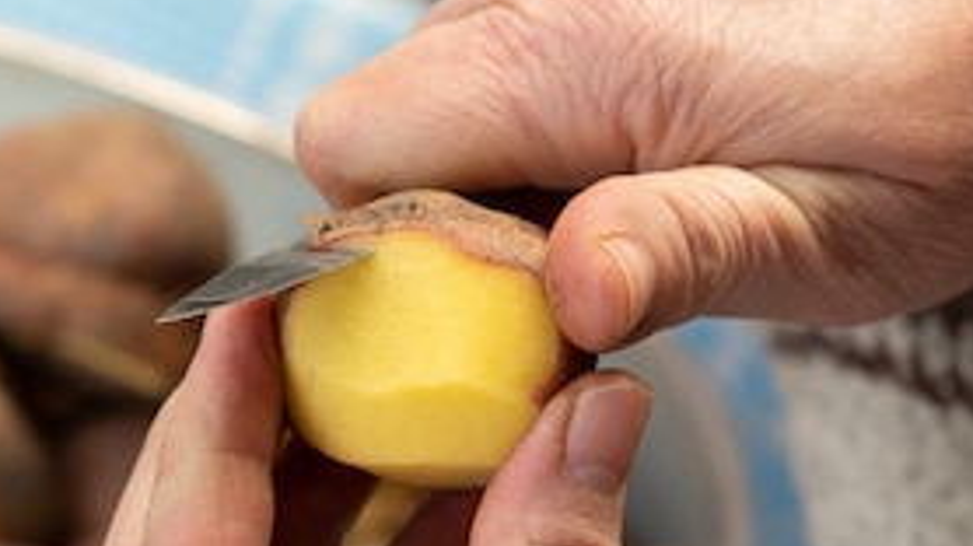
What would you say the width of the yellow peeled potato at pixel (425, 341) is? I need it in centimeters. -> 4.3 cm
